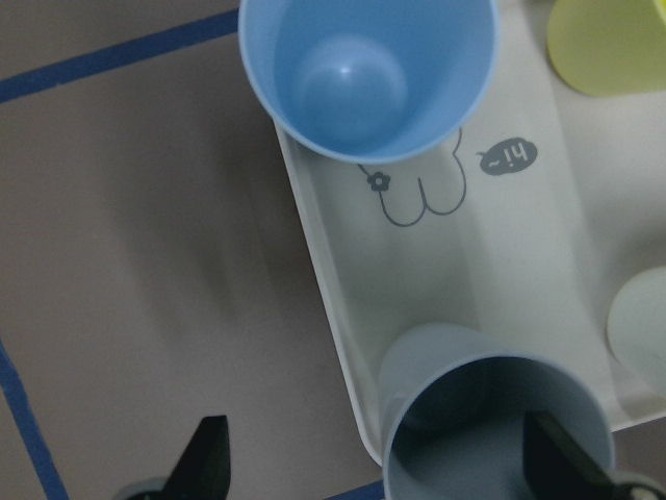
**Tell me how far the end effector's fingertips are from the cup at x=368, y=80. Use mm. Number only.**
147

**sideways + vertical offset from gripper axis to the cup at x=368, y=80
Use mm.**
2 to the right / 127 up

